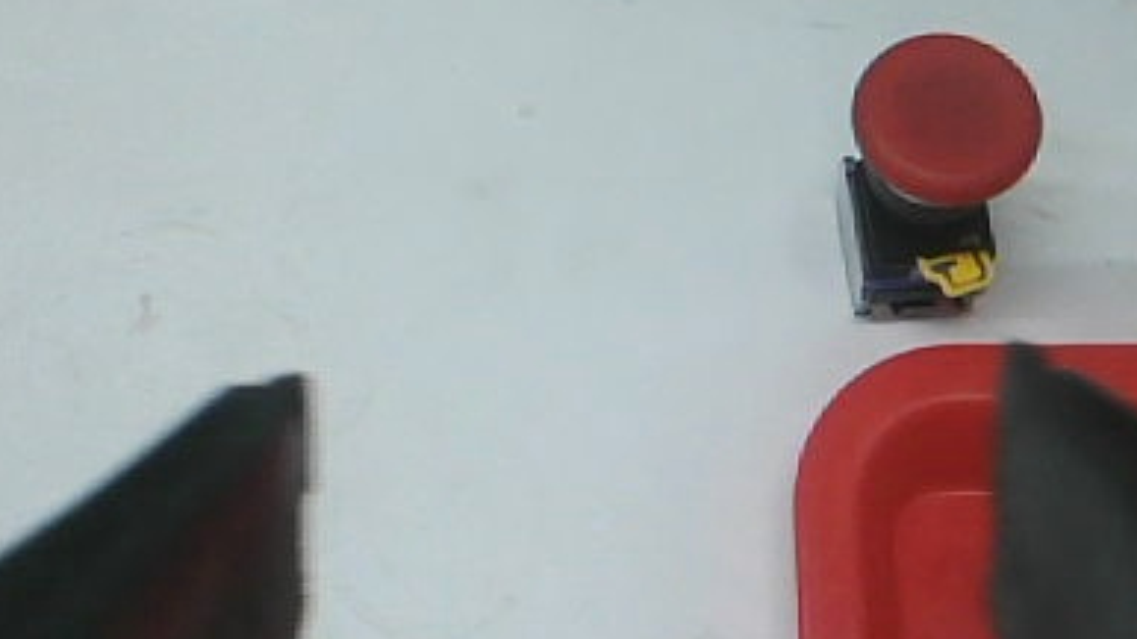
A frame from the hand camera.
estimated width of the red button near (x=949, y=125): 3.6 centimeters
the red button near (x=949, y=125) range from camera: 28.3 centimeters
